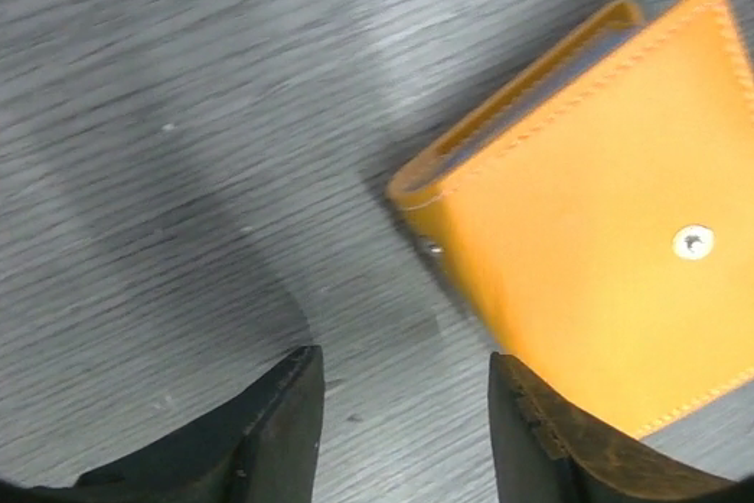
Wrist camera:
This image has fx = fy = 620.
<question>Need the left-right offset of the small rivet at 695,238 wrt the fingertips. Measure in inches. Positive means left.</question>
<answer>-2.7</answer>
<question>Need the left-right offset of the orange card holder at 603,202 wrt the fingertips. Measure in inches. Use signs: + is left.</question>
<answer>-1.8</answer>
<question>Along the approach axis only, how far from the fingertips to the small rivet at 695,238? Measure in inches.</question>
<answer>0.8</answer>
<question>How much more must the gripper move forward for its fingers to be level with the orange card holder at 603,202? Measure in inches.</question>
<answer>0.8</answer>
